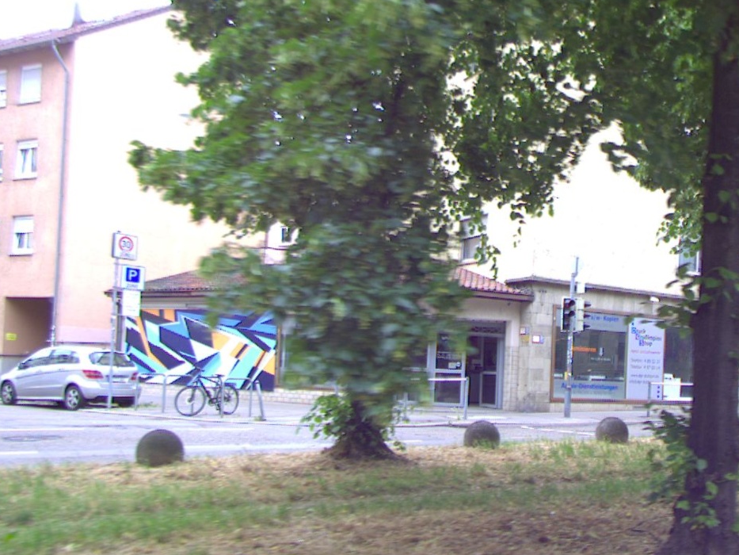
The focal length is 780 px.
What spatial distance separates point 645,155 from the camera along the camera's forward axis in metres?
3.73

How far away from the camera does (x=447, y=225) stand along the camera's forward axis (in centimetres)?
332

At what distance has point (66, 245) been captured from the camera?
30.6 metres

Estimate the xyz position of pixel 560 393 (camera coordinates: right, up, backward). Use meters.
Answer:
(5.48, -3.18, -21.71)

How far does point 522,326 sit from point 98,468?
605 inches

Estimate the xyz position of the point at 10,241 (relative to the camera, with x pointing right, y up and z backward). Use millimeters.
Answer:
(-13414, 1212, -32013)

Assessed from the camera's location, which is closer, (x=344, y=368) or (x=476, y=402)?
(x=344, y=368)

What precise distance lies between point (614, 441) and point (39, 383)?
16405 mm

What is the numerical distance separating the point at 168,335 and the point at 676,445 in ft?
79.6

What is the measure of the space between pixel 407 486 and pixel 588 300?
1646 cm

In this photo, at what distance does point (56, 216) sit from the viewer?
30.5 m

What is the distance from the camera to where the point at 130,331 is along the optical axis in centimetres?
2792

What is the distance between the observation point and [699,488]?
3856 millimetres

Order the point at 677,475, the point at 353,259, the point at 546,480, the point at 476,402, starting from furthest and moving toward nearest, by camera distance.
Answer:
1. the point at 476,402
2. the point at 546,480
3. the point at 677,475
4. the point at 353,259

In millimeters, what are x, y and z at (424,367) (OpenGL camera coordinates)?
(201, -312, -2818)

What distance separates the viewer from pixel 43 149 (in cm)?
3111

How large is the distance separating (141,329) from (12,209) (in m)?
8.41

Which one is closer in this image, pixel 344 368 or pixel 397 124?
pixel 344 368

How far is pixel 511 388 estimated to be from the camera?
70.2ft

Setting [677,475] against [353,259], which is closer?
[353,259]

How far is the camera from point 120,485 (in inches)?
250

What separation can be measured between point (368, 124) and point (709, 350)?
2121 millimetres

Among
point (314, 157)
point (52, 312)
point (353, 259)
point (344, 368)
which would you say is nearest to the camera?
point (344, 368)
